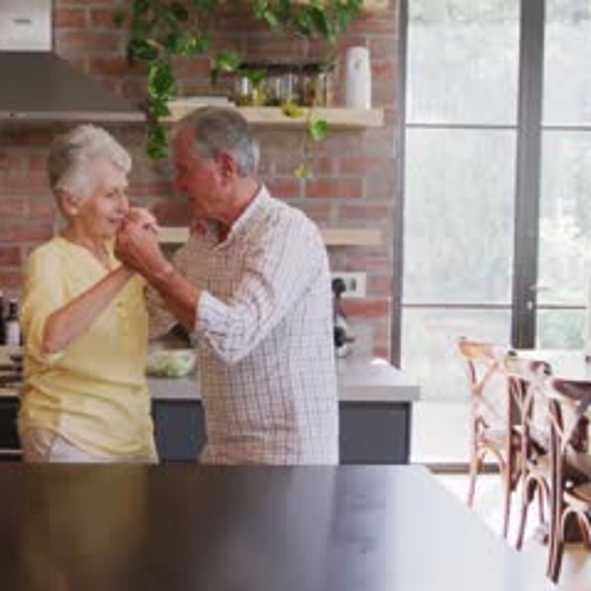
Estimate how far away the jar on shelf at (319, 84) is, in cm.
418.4
